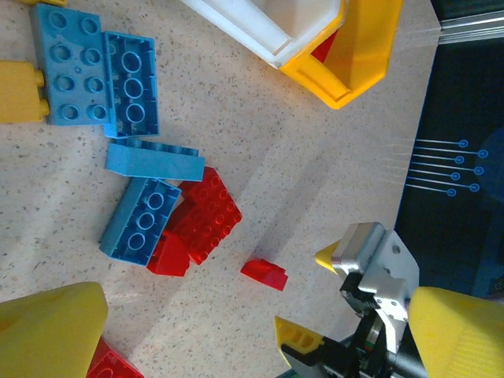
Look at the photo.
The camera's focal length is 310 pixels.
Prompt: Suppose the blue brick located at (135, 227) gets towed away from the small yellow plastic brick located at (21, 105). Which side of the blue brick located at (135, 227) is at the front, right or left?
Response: Right

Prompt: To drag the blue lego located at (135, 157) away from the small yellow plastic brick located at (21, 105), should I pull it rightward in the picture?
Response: Yes

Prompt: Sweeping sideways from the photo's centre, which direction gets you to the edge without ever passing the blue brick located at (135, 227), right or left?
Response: Right

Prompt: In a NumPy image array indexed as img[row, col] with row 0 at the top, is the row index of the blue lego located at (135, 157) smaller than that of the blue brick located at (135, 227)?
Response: Yes

